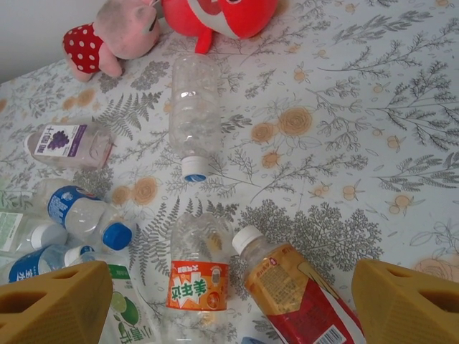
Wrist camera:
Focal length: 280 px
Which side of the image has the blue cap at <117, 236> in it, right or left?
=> left
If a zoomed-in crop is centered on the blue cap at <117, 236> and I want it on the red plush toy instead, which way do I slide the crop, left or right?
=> right
